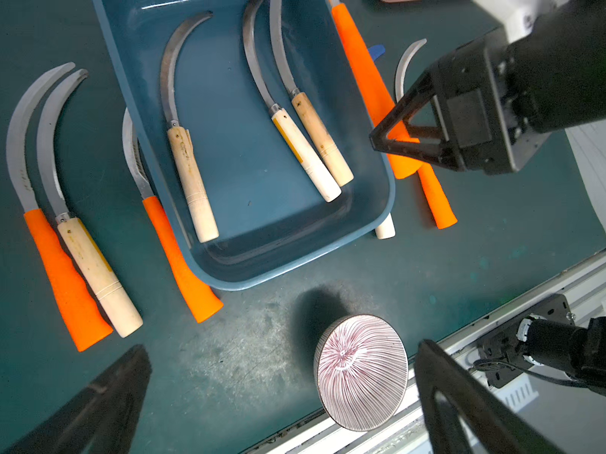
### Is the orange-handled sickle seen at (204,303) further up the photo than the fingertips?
Yes.

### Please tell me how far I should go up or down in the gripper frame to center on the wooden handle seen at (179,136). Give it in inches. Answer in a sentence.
The up/down offset of the wooden handle seen at (179,136) from the tool axis, in gripper coordinates, is 1.5 in up.

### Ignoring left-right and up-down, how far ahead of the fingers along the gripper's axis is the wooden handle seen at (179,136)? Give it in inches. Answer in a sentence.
For the fingertips to be even with the wooden handle seen at (179,136), the arm must advance 9.5 in.

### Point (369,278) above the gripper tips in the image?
Yes.

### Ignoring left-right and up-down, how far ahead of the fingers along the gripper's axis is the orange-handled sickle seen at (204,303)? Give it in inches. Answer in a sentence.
For the fingertips to be even with the orange-handled sickle seen at (204,303), the arm must advance 6.0 in.

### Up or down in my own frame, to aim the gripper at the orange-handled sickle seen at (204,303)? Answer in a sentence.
To aim directly at the orange-handled sickle seen at (204,303), the end effector must shift, in its own frame, down.

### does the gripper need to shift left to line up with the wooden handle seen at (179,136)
yes

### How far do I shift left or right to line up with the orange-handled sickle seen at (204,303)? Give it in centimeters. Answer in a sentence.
To be in line with the orange-handled sickle seen at (204,303), the fingertips should slide 7.7 cm to the left.

